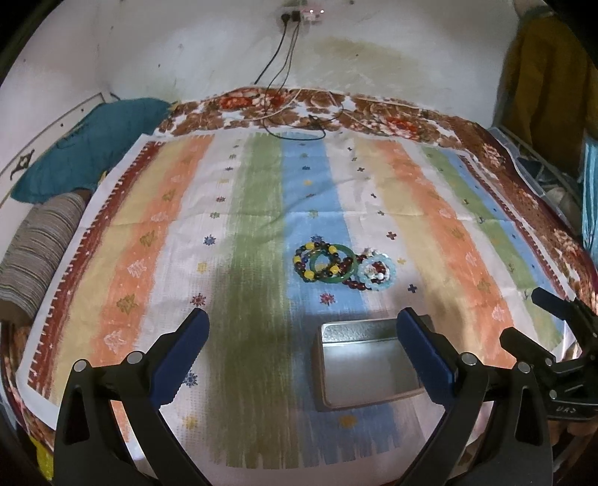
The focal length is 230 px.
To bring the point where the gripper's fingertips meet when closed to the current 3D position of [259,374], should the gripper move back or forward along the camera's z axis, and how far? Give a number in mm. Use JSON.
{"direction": "forward", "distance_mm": 111}

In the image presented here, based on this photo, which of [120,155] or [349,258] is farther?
[120,155]

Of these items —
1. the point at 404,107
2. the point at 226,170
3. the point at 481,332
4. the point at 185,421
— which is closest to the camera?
the point at 185,421

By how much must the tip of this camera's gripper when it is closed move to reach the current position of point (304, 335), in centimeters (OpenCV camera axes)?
(0.2, 8.1, 15.5)

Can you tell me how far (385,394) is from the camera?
232 mm

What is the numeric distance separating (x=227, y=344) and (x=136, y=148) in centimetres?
72.4

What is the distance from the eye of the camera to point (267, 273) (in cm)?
34.4

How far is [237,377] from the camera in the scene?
0.23 m

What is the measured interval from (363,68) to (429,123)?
15.28 inches

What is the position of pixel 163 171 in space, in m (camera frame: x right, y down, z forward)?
(-0.377, -0.205, 0.514)

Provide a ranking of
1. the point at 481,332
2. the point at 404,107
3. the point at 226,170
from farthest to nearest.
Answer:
the point at 404,107 → the point at 226,170 → the point at 481,332

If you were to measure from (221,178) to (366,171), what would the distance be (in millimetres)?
359

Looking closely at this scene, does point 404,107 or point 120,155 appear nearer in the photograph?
point 120,155

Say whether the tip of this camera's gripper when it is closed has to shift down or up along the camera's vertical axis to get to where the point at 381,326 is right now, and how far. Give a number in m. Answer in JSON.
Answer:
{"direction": "down", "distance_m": 0.062}

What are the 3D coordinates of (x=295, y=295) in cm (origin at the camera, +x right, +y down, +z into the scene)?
(-1.1, 6.9, 32.5)

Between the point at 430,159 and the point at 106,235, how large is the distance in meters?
0.96

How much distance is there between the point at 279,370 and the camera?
0.25 meters

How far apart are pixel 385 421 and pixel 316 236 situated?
311mm

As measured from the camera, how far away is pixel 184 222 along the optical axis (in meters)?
0.40

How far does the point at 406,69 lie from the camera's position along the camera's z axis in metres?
0.74

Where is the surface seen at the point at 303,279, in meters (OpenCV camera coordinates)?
(0.000, 0.048, 0.343)

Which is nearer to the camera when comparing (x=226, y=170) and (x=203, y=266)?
(x=203, y=266)

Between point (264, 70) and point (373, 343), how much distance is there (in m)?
1.03

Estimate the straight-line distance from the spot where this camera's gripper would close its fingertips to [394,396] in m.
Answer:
0.15

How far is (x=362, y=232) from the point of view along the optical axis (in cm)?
41.4

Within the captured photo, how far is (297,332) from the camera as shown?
0.29 m

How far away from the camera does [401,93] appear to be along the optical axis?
2.765 feet
